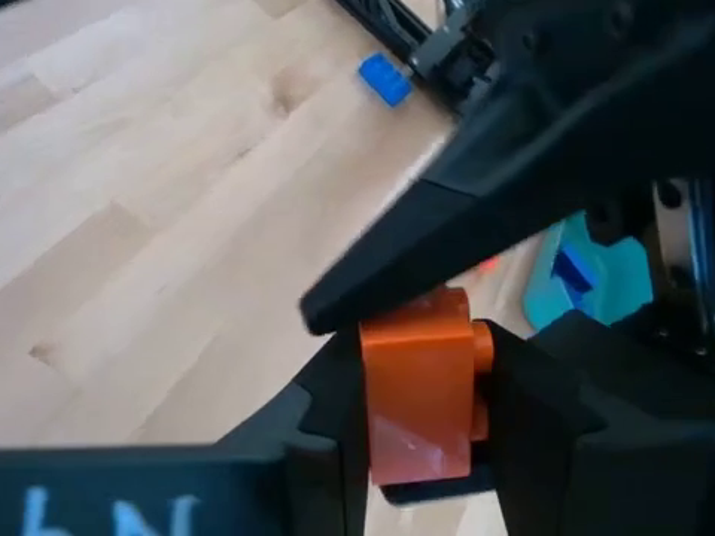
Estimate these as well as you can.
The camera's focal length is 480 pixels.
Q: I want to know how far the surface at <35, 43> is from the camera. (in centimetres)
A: About 44.0 centimetres.
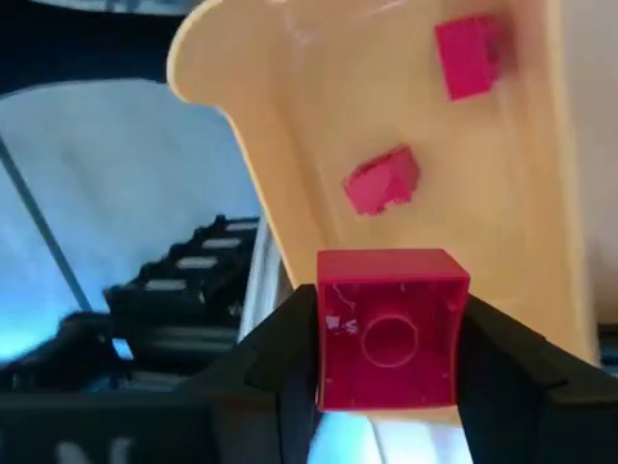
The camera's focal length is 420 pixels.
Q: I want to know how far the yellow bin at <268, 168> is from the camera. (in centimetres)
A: About 23.2 centimetres.
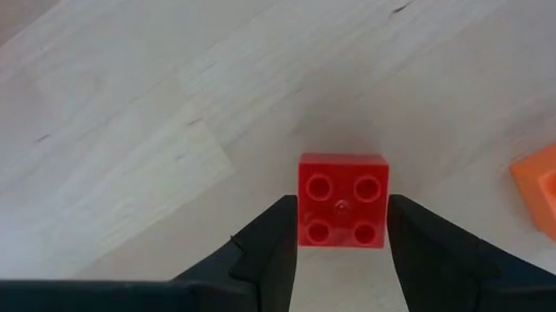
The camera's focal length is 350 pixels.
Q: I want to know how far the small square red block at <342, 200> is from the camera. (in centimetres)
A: About 12.2 centimetres.
